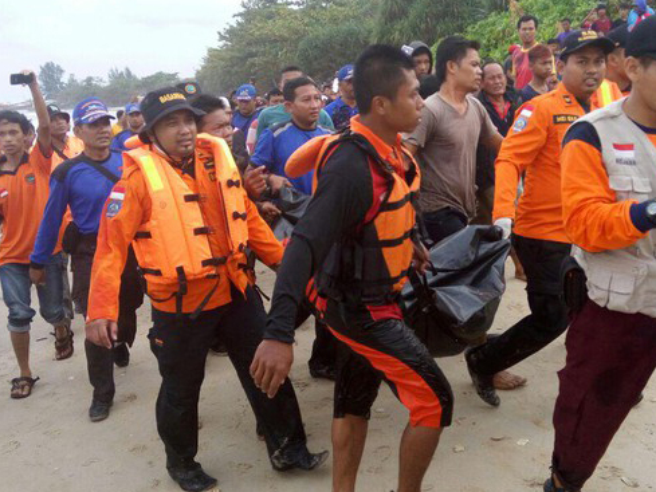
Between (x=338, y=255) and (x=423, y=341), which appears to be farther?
(x=423, y=341)

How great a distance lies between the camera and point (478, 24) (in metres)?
18.7

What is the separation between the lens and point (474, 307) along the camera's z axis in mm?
2908

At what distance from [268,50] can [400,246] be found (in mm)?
37462

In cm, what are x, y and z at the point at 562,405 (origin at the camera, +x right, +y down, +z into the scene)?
(97, 66, 256)

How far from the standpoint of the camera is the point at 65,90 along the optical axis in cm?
7600

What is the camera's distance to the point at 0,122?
5.44 metres

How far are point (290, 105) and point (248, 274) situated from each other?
6.86 ft

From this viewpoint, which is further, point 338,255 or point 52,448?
point 52,448

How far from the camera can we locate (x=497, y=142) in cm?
455

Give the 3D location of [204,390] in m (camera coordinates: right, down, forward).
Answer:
(-0.94, 1.11, 4.81)

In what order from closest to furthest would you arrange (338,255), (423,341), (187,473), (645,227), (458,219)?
(645,227)
(338,255)
(423,341)
(187,473)
(458,219)

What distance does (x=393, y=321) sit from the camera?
8.64ft

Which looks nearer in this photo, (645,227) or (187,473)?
(645,227)

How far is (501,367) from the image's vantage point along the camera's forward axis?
3818mm

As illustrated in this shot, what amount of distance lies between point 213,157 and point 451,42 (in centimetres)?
204

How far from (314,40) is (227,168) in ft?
105

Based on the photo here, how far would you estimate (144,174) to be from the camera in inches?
125

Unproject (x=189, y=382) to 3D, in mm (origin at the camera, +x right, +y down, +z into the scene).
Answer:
(-749, 742, 3416)

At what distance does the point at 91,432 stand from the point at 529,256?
325cm

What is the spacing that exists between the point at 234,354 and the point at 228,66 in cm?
4053

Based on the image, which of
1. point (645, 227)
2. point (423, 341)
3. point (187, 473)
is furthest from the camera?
point (187, 473)

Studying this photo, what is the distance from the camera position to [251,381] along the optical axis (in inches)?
140
